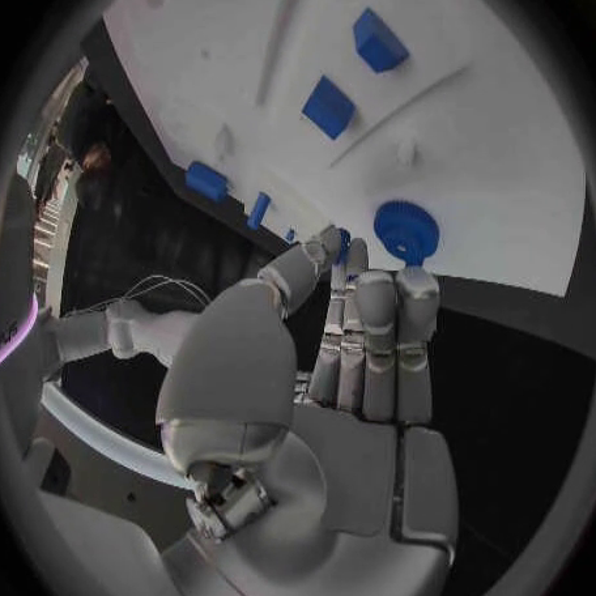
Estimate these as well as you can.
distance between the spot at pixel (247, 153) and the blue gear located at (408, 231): 157 millimeters
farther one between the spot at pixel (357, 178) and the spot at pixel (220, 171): The spot at pixel (220, 171)
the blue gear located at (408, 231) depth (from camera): 115 millimeters
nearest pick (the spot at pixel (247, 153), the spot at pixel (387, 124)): The spot at pixel (387, 124)
